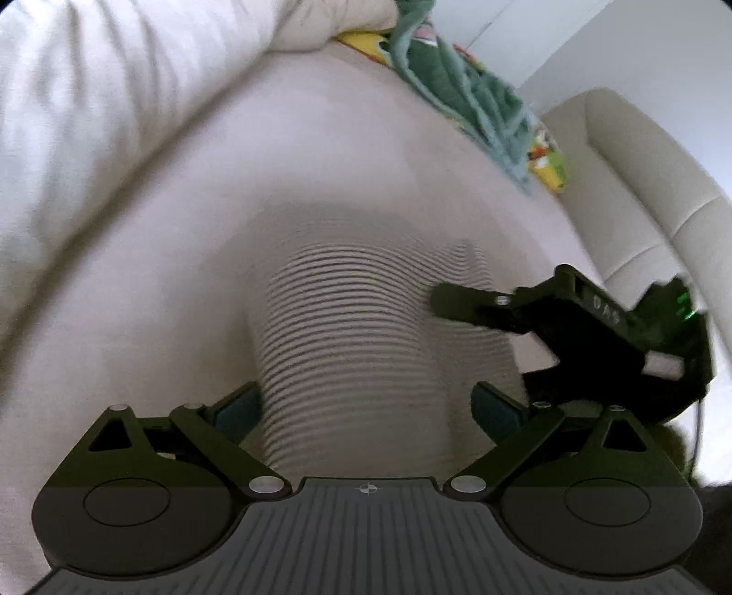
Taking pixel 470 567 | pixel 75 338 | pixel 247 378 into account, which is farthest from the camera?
pixel 247 378

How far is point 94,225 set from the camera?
0.141 meters

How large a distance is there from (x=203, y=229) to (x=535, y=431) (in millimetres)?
196

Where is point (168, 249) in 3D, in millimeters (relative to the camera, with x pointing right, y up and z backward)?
(-110, 31, -165)

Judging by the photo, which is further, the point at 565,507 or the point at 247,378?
the point at 247,378

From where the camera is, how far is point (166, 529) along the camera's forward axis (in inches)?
1.70

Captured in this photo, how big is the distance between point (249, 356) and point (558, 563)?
0.160 metres

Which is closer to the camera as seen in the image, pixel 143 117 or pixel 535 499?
pixel 535 499

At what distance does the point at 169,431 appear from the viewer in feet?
0.258

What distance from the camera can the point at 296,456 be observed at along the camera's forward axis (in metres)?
0.109

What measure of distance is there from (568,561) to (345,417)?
89mm

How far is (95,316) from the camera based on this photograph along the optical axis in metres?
0.123

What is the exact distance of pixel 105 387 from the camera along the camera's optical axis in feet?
0.371

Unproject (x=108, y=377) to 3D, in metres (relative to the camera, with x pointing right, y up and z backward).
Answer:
(-0.114, -0.032, -0.116)

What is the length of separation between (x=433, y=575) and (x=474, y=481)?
1.03 inches

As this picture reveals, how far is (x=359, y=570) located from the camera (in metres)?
0.041

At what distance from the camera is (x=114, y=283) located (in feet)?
0.447

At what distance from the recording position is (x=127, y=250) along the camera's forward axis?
0.148m

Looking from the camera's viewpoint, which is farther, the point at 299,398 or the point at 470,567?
the point at 299,398

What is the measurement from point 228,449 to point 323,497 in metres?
0.029

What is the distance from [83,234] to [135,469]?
0.489 ft

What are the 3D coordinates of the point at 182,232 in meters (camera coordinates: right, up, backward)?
(-0.108, 0.043, -0.175)

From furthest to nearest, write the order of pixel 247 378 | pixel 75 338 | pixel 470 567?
pixel 247 378 > pixel 75 338 > pixel 470 567
